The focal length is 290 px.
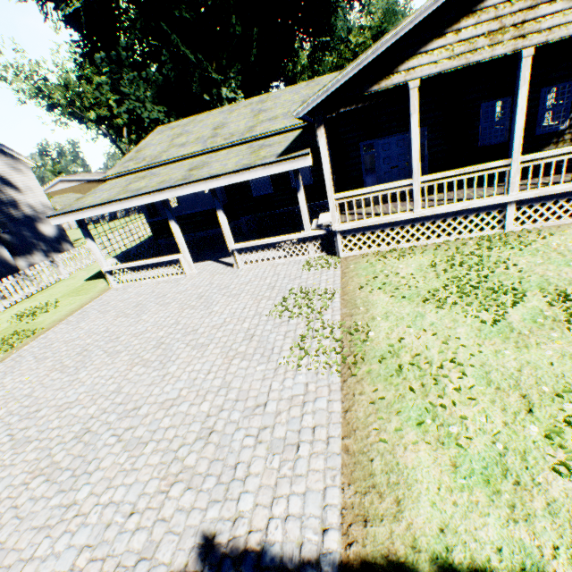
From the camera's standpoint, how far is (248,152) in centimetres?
1066

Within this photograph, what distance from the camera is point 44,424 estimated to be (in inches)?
221

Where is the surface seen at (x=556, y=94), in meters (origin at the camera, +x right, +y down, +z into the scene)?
(16.35, -11.59, 17.30)

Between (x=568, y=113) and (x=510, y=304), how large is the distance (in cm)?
1076

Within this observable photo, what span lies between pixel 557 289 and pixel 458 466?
15.2ft

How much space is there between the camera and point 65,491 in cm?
419

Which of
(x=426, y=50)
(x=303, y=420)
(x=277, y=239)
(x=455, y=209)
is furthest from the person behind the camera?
(x=277, y=239)

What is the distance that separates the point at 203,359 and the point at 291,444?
3.05 metres

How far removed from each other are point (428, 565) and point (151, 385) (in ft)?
17.3

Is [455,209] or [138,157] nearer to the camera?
[455,209]

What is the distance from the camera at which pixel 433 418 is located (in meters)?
3.91

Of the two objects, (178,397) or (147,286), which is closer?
(178,397)

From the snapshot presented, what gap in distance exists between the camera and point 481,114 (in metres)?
11.4

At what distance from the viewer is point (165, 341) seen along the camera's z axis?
7402mm

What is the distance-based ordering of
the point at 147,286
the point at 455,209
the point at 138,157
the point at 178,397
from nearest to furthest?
the point at 178,397 < the point at 455,209 < the point at 147,286 < the point at 138,157

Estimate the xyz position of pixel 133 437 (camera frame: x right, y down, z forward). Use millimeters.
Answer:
(-2560, 2545, 4805)

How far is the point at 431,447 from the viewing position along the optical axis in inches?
141

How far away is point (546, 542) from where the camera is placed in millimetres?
2613

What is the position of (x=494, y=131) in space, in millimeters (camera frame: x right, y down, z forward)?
(13134, -9703, 18000)

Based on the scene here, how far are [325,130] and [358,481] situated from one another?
34.7ft

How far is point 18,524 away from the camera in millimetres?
3902

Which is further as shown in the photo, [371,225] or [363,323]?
[371,225]

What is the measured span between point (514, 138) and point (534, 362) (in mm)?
6375
